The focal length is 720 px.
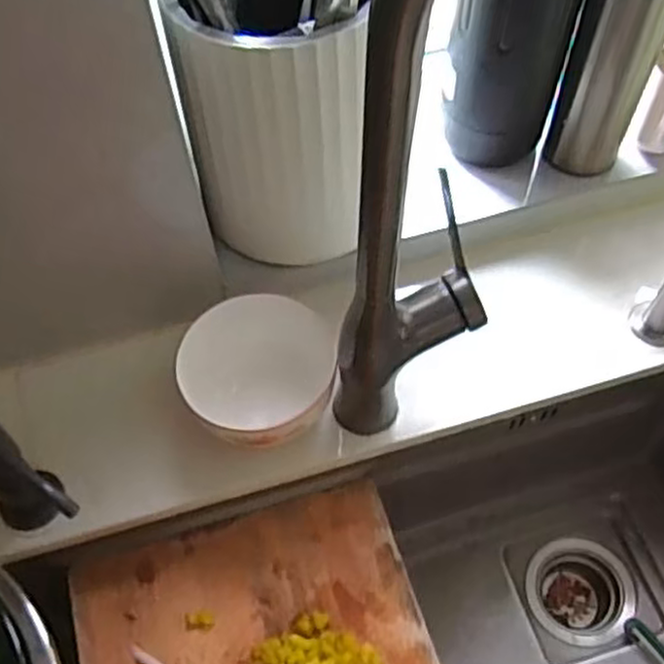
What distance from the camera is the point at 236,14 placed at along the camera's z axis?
47.9 centimetres

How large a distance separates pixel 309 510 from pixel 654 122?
1.403ft

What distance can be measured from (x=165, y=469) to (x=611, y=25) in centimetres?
45.7

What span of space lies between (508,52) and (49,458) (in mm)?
457

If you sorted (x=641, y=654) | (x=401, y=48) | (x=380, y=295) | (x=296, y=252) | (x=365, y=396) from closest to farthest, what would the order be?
(x=401, y=48) → (x=380, y=295) → (x=365, y=396) → (x=296, y=252) → (x=641, y=654)

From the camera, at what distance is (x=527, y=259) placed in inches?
25.42

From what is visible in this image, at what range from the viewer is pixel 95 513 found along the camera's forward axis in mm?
506

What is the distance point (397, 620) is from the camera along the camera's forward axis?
0.510 m

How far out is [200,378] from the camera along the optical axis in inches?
20.75

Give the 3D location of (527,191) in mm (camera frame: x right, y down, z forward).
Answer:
(177, -126, 667)

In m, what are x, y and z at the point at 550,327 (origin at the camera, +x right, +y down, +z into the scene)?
(0.184, -0.003, 0.607)

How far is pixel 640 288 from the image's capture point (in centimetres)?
60.5

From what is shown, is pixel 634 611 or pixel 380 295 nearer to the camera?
pixel 380 295

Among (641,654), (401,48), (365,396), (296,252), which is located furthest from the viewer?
(641,654)

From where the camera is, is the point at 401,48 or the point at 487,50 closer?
the point at 401,48

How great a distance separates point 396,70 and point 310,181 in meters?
0.214

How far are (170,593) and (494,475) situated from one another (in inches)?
13.83

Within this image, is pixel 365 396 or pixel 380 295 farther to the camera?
pixel 365 396

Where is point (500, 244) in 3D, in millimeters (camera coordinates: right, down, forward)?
(150, -76, 652)

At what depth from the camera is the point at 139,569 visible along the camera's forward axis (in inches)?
21.14

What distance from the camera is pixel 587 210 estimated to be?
649mm

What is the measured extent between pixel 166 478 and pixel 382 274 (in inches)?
9.35

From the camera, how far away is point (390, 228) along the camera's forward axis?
0.373m
